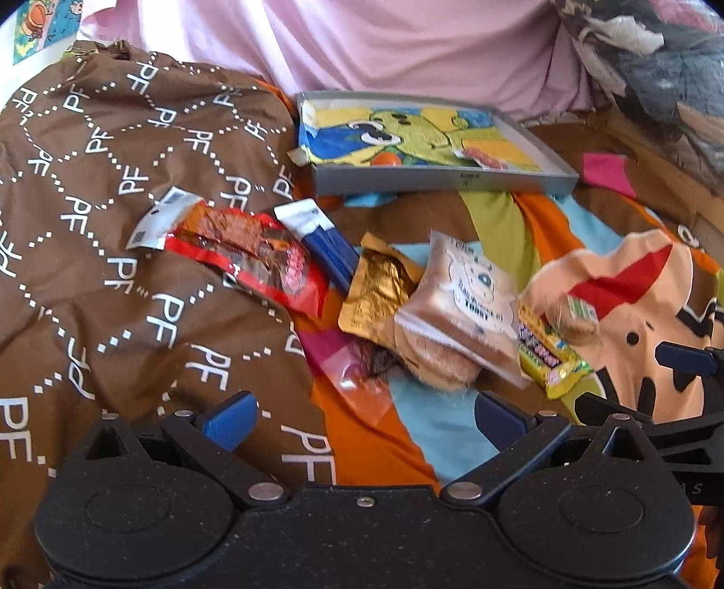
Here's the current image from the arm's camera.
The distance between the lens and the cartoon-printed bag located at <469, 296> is 9.5 in.
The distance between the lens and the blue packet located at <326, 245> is 10.8 in.
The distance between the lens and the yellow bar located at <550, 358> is 9.7 in.
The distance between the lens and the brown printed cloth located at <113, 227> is 8.2 in.
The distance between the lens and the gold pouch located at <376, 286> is 10.3 in.
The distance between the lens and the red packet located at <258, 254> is 9.8 in.
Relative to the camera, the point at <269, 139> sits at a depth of 12.4 in.
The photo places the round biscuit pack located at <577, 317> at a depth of 10.4 in.
